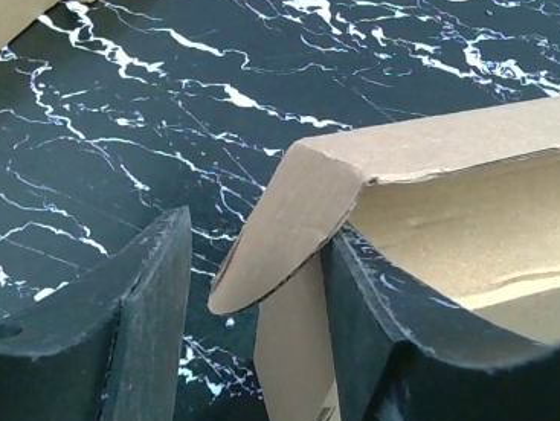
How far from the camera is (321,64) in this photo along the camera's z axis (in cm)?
45.3

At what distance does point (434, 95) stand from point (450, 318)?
38.9cm

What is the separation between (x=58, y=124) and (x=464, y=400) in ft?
1.29

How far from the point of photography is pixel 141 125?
15.99 inches

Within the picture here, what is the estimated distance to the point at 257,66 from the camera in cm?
44.7

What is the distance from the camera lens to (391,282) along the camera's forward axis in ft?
0.33

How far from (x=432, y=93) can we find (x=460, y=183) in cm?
28.4

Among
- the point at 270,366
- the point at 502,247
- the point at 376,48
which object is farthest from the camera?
the point at 376,48

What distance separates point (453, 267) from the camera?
174 millimetres

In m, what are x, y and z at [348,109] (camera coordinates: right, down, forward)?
(0.050, -0.074, 0.431)

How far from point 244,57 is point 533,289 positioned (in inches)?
12.88

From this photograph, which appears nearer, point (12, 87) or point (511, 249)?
point (511, 249)

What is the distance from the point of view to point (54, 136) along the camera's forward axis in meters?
0.39

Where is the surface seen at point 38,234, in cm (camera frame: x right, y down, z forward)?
(-14.5, 1.4, 35.5)

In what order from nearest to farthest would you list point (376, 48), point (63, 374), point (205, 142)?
1. point (63, 374)
2. point (205, 142)
3. point (376, 48)

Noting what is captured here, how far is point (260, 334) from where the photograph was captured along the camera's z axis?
0.30 meters

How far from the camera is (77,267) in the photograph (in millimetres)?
346

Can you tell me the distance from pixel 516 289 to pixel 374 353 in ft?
0.34

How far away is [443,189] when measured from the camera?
181 mm

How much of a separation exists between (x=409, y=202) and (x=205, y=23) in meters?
0.34

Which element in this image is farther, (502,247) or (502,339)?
(502,247)

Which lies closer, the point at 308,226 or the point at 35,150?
the point at 308,226

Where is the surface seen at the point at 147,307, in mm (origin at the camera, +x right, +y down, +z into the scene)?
(-21, 15, 94)
